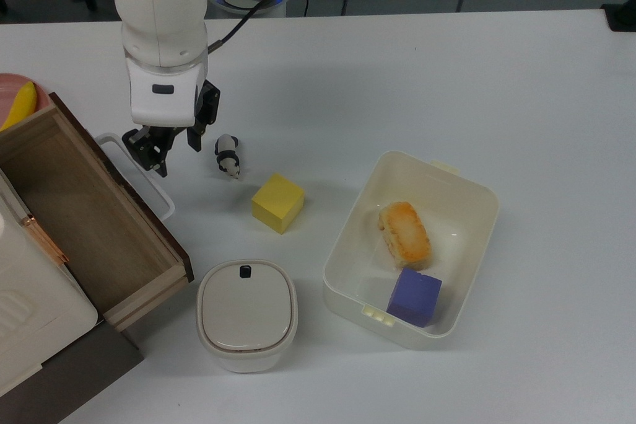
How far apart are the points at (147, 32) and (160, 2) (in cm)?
4.0
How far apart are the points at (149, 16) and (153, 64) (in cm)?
6.4
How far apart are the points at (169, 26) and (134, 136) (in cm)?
18.6
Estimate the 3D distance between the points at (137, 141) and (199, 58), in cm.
14.3
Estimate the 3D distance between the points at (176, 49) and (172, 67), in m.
0.02
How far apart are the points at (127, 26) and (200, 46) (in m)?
0.07
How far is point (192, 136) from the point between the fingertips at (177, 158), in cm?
3.7
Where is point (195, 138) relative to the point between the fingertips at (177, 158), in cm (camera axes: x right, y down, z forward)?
2.7, -2.6, -0.9
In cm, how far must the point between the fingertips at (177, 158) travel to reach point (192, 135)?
3.9
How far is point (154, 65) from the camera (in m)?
0.55
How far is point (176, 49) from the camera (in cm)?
54.1
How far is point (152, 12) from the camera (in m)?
0.49
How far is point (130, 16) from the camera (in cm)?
50.5
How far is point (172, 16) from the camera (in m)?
0.50
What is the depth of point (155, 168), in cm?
73.3
